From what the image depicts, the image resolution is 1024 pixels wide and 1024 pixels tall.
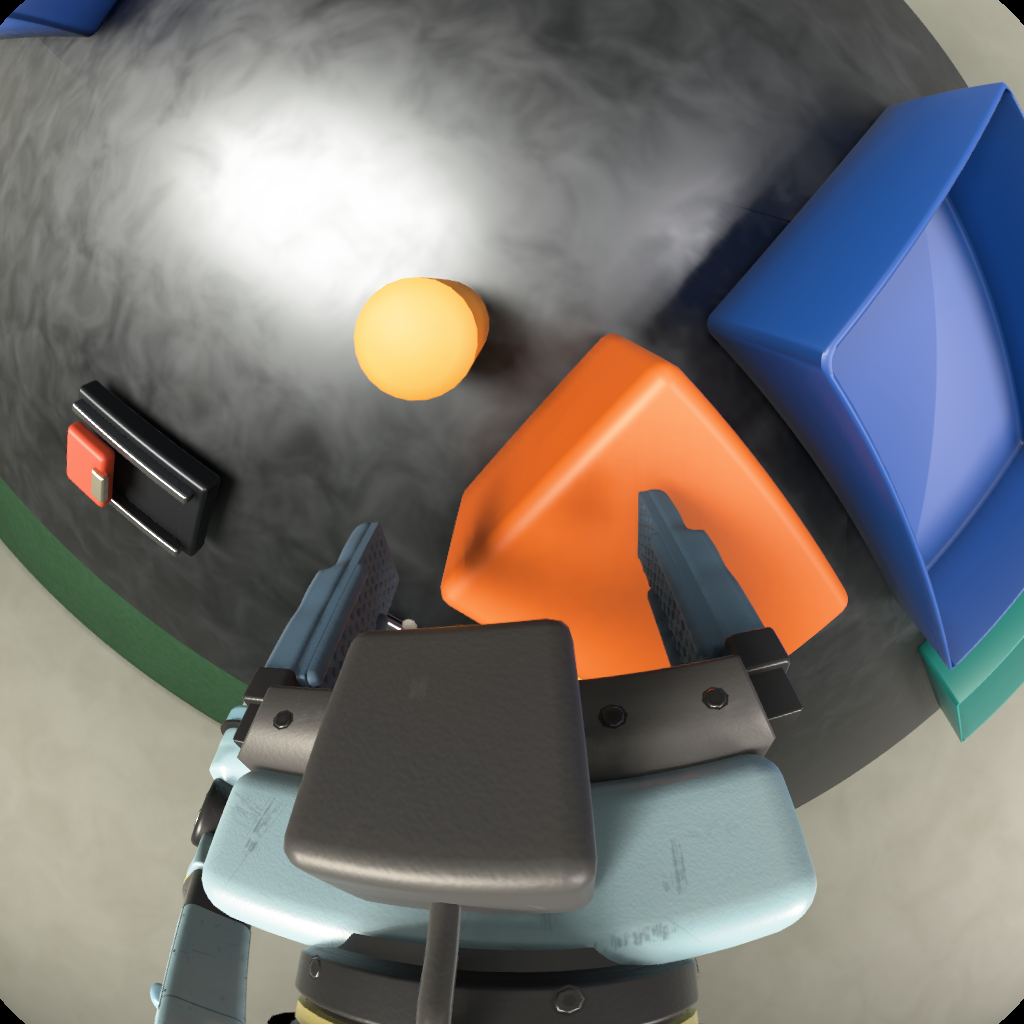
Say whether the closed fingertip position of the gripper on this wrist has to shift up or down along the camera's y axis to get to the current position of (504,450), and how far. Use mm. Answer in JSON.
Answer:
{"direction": "up", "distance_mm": 50}

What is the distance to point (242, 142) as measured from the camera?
0.17 m

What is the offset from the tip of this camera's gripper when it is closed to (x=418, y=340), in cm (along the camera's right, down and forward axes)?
(-4.2, -8.7, 2.0)

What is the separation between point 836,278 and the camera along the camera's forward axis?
139mm

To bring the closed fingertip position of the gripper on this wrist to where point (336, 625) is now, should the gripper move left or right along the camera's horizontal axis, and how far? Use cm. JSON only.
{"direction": "left", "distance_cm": 4.8}

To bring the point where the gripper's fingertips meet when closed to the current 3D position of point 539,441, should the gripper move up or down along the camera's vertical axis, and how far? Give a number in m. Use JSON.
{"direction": "up", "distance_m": 0.047}

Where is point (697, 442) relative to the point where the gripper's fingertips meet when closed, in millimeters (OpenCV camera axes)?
(78, -39, 7)

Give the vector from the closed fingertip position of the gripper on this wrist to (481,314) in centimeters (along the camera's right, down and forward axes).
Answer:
(-1.6, -11.6, 5.5)

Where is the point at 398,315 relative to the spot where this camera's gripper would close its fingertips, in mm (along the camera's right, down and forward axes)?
(-50, -98, 14)

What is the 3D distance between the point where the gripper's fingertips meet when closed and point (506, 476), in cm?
8.0

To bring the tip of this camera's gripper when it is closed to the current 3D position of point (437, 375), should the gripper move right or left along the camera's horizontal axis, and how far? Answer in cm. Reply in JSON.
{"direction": "left", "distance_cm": 3.4}

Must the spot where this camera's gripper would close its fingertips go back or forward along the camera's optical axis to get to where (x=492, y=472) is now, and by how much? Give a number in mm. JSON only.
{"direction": "forward", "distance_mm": 107}

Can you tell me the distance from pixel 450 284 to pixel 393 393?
6.1 centimetres

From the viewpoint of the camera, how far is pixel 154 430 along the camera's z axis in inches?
10.54

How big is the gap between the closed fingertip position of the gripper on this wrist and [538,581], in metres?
0.05

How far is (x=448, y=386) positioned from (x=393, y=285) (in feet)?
0.18

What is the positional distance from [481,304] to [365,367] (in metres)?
0.09

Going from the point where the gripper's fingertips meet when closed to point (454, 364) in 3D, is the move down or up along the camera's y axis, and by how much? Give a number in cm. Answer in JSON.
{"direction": "up", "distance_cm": 7.7}

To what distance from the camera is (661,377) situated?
0.15m

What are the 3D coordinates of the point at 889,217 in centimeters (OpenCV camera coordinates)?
(18.6, -14.5, 11.3)
